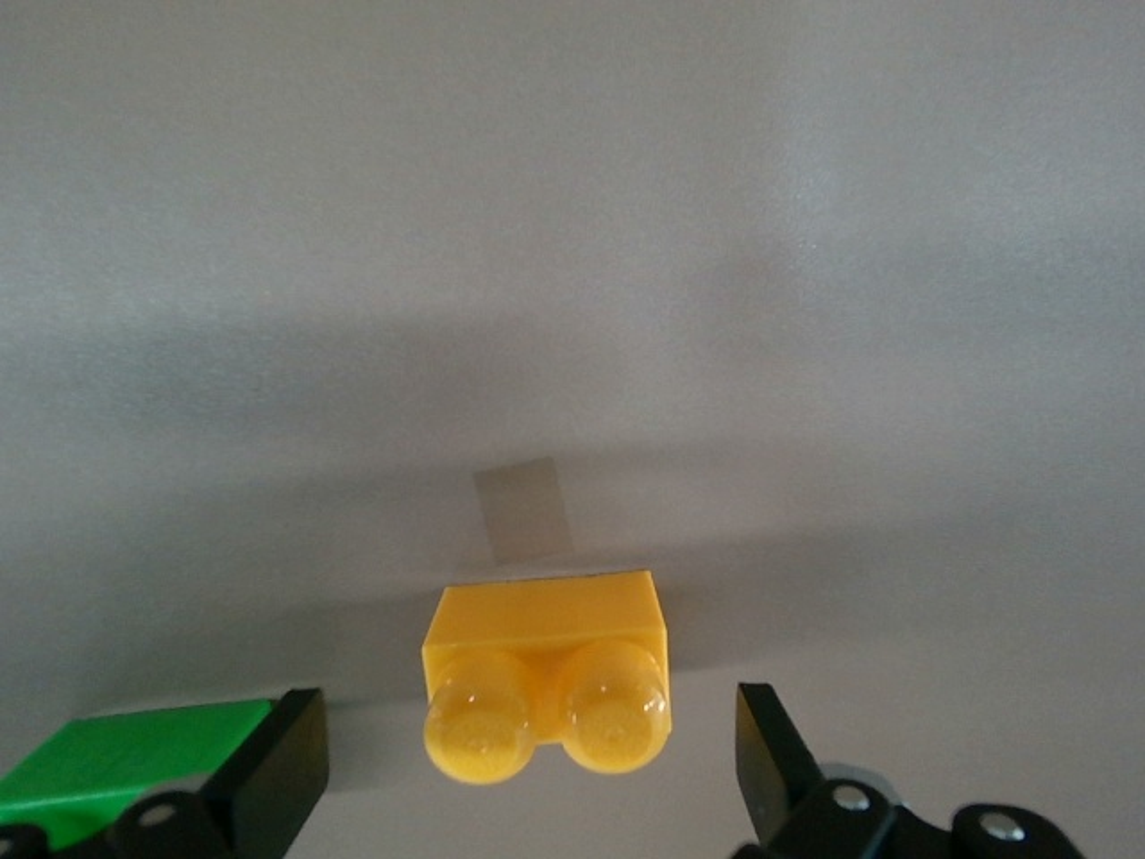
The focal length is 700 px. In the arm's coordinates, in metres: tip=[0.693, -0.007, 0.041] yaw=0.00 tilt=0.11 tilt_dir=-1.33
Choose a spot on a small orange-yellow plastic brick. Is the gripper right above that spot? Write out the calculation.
Small orange-yellow plastic brick: pixel (546, 675)
Spot straight below the gripper: (537, 656)
Gap right in the image ~ 0.003 m
Gap up in the image ~ -0.005 m
Image right, in the arm's axes = (cos(yaw), sin(yaw)) = (cos(0.00), sin(0.00)) = (1.000, 0.000)
Image up, in the arm's axes = (-sin(yaw), cos(yaw)) = (0.000, 1.000)
Move = gap right * image right + gap up * image up = 0.003 * (1.000, 0.000) + (-0.005) * (0.000, 1.000) = (0.003, -0.005) m
Target = tip + move = (0.693, -0.007) + (0.003, -0.005) = (0.696, -0.012) m
Length of the move = sqrt(0.003**2 + (-0.005)**2) = 0.006 m
Lined up (within 0.02 m)? 0.006 < 0.02, so yes
